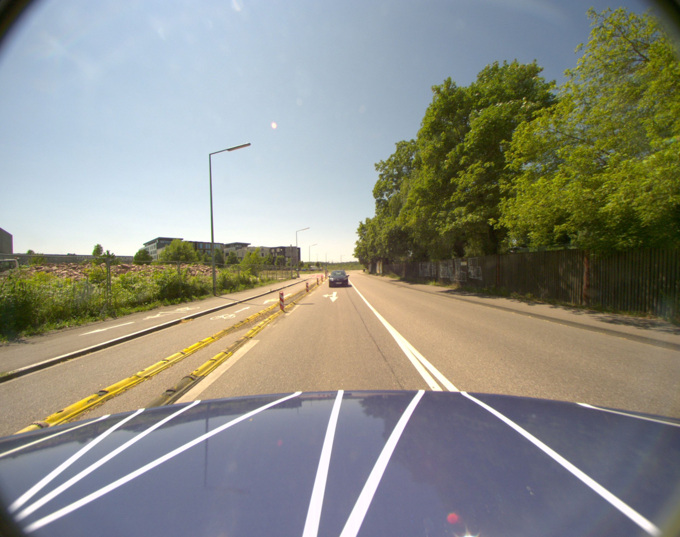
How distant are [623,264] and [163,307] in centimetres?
1643

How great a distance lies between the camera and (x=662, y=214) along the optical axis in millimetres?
5481

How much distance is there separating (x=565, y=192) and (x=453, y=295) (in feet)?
23.8

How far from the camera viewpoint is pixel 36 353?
4945mm

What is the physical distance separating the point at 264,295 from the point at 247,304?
3.48 m

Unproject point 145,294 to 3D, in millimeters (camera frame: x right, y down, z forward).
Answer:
(-8119, 985, 9918)

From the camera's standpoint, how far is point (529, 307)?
9214 mm

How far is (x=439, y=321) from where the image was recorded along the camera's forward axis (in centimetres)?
762

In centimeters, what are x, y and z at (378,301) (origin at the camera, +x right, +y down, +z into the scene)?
(188, 154, 1208)

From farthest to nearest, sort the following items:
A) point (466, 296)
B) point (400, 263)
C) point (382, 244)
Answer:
point (400, 263) > point (382, 244) > point (466, 296)

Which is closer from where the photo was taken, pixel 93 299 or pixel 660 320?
pixel 660 320

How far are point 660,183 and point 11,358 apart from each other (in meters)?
13.1

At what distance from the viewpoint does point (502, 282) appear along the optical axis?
39.5 feet

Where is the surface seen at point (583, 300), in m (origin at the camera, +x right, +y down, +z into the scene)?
(8.52, 1.05, 8.42)

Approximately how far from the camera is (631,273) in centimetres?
709

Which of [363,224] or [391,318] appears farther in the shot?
[363,224]

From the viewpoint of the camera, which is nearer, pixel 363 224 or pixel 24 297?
pixel 24 297

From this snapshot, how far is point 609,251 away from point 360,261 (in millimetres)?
51453

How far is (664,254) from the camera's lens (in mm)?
6295

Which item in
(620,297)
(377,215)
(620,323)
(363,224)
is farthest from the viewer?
(363,224)

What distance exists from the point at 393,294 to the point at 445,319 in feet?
24.7

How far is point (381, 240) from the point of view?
26.0m

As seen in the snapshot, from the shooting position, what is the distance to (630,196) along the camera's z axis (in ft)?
16.7
